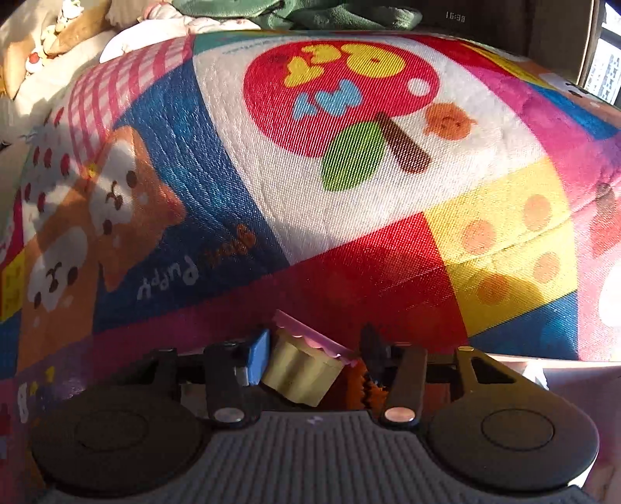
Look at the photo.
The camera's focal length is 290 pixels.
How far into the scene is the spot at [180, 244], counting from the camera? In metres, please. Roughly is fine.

0.23 metres

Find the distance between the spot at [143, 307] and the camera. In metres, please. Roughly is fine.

0.21 metres

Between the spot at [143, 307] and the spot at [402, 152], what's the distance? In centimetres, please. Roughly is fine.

23 centimetres

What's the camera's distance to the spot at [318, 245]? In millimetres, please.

191 millimetres

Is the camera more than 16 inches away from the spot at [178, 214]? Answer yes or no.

No

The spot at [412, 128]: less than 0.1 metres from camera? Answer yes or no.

No

